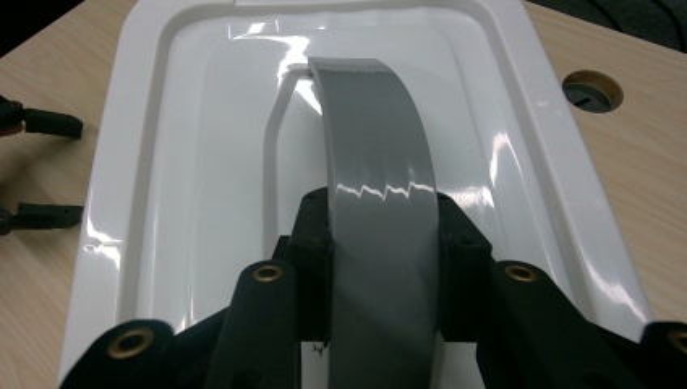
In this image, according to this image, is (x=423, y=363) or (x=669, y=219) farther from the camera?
(x=669, y=219)

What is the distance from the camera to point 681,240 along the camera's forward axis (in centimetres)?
24.7

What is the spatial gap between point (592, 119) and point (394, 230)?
30.1 cm

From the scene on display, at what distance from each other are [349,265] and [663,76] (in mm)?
384

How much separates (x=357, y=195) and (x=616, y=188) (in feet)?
0.902

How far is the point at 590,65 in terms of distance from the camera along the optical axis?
32.4 centimetres

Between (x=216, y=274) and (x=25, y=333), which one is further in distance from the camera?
(x=25, y=333)

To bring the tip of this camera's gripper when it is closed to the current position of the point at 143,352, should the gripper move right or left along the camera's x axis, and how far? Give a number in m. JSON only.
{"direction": "left", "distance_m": 0.040}

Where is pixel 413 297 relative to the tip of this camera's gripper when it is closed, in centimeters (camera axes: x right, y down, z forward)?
(0.8, 1.7, -3.1)

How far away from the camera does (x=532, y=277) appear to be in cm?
7.0

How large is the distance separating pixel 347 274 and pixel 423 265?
1.8 cm

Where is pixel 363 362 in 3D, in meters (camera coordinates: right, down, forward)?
(0.005, 0.039, 0.082)

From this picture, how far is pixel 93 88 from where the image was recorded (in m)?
0.365

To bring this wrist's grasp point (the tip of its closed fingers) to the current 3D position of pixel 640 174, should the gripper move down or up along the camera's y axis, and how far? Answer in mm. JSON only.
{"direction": "up", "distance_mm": 22}

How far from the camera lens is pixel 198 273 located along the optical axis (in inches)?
6.38

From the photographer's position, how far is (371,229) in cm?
8.4

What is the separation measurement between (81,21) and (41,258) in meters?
0.299

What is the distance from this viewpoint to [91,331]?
129mm

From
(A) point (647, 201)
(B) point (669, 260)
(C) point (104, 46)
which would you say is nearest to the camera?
(B) point (669, 260)

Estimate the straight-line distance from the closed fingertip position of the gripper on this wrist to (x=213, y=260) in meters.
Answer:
0.090

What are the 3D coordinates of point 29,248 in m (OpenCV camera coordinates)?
(-0.257, 0.045, 0.288)

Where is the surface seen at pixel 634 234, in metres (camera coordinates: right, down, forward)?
(0.208, 0.029, 0.250)

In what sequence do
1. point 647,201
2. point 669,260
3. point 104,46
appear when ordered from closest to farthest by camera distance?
point 669,260, point 647,201, point 104,46

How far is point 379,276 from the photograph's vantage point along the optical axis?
8.2 cm

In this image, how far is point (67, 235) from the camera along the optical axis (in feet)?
0.951

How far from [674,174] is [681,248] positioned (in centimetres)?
6.2

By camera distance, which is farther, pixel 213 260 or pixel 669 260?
pixel 669 260
